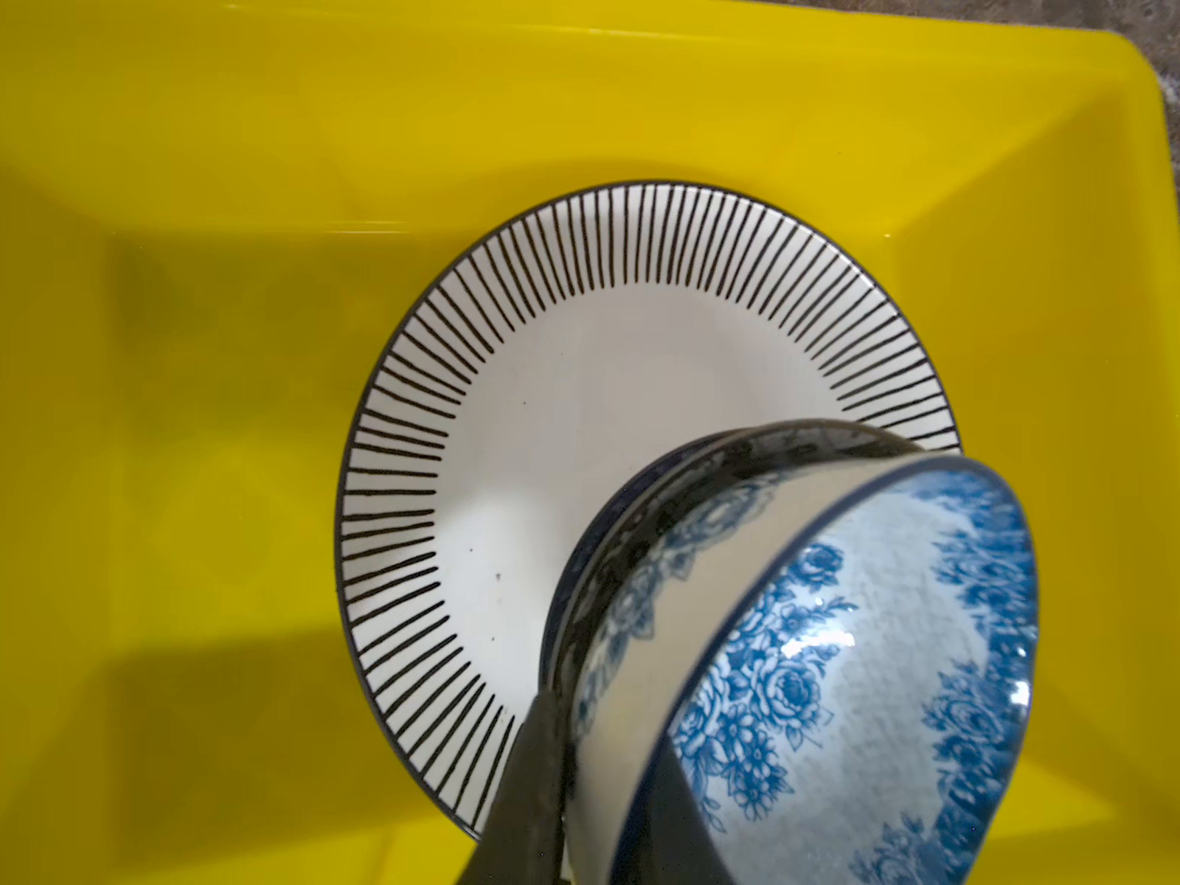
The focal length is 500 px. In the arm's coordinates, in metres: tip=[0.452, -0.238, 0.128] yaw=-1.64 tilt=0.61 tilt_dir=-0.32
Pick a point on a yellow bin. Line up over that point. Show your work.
Yellow bin: at (190, 186)
Going straight down, the gripper lands at: (585, 730)
Offset right in the image ~ -0.116 m
Offset up in the image ~ 0.136 m
Image right, in the arm's axes = (cos(yaw), sin(yaw)) = (cos(-1.64), sin(-1.64)) = (-0.069, -0.998)
Image up, in the arm's axes = (-sin(yaw), cos(yaw)) = (0.998, -0.069)
Move = offset right * image right + offset up * image up = -0.116 * (-0.069, -0.998) + 0.136 * (0.998, -0.069) = (0.144, 0.106) m
New position = tip + move = (0.452, -0.238) + (0.144, 0.106) = (0.596, -0.132) m
Length of the move = sqrt(0.144**2 + 0.106**2) = 0.179 m
Lined up to begin with (within 0.02 m)? 0.179 >= 0.02, so no
